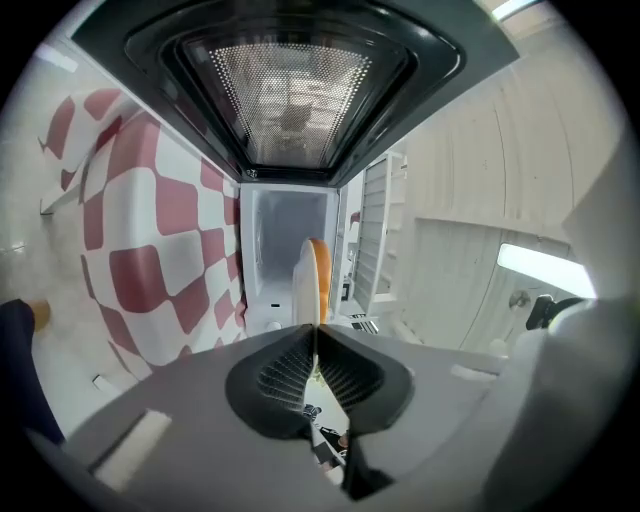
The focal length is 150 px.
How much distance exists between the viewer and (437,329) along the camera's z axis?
5.537 ft

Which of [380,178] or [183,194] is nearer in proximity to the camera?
[183,194]

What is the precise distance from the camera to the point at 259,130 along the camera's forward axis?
0.440 ft

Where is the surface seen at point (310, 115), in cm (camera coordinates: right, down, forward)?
(-0.9, -12.7, 11.2)

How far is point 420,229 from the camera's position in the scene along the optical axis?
2144mm

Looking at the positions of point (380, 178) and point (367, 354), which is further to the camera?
point (380, 178)

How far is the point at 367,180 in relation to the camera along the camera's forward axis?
191.7 centimetres

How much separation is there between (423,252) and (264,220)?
248.8cm

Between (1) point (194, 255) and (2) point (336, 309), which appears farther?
(2) point (336, 309)

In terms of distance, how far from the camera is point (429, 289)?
1960 mm

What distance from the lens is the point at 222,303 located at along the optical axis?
0.284 meters

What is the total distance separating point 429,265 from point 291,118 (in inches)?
100.91

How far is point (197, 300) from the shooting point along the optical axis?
195mm

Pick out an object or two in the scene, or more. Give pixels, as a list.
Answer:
- plate (303, 284)

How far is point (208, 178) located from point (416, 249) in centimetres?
266.7

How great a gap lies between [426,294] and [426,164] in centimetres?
202.1

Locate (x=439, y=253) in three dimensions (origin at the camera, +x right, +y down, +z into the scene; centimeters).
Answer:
(171.3, 2.8, 182.9)

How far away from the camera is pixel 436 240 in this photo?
1892 millimetres
